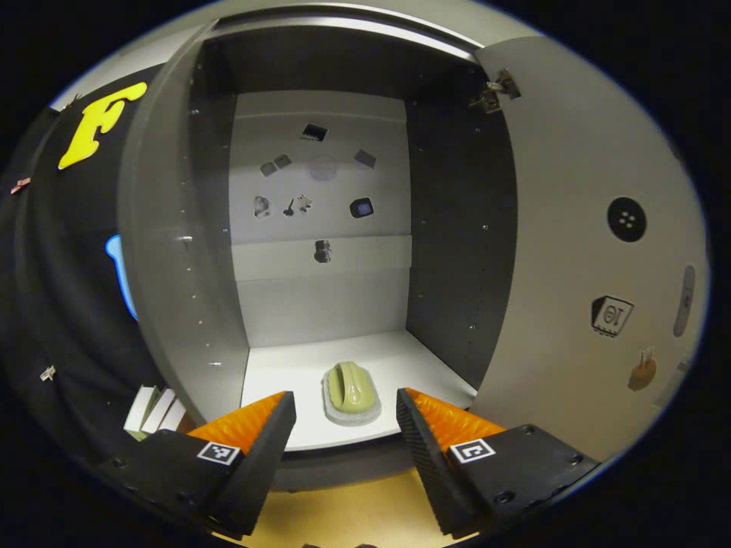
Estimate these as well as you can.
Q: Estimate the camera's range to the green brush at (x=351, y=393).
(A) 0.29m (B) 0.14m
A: A
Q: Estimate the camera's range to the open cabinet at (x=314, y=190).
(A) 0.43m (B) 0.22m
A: A
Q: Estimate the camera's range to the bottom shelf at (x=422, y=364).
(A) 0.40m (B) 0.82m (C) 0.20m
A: A
